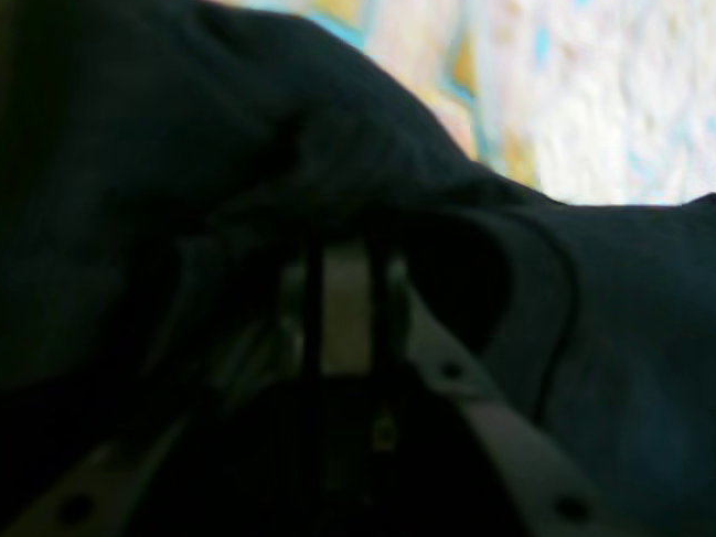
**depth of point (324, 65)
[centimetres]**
11.9 cm

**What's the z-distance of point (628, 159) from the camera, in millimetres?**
279 mm

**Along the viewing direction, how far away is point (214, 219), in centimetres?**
10.6 cm

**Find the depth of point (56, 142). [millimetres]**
85 mm

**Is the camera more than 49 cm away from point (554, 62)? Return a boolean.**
false

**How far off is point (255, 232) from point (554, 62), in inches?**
5.7 in

